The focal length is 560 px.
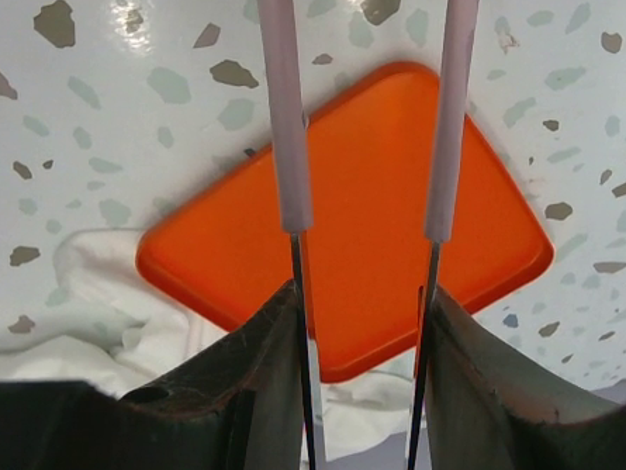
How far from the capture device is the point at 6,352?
0.363 meters

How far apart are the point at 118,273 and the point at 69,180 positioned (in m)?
0.060

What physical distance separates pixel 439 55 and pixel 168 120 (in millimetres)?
125

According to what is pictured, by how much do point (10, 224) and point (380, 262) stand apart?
0.645 feet

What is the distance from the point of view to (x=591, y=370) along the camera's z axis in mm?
465

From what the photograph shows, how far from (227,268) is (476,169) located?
0.488ft

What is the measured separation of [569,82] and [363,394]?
0.274 metres

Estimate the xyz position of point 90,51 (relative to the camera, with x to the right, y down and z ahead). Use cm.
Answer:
(-8.9, -7.4, 22.9)

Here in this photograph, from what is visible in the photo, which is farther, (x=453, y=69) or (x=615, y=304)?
(x=615, y=304)

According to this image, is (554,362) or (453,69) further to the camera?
(554,362)

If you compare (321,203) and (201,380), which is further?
(321,203)

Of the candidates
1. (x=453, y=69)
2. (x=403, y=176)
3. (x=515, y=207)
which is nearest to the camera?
(x=453, y=69)

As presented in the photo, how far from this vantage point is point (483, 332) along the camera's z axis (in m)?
0.098

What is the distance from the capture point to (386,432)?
44.0 centimetres

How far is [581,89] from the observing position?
10.16 inches

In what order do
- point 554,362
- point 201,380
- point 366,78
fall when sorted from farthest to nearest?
point 554,362, point 366,78, point 201,380

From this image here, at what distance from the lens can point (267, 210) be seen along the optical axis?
0.294m

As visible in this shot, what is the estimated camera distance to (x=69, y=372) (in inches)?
13.18

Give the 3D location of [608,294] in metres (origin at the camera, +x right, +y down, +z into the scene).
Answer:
(0.216, 0.044, 0.385)

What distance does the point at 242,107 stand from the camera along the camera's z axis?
253mm

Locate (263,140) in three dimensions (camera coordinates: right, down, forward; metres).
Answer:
(-0.023, -0.045, 0.267)

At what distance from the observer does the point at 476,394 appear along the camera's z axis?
6.9 cm

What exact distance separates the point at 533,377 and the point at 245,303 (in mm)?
277
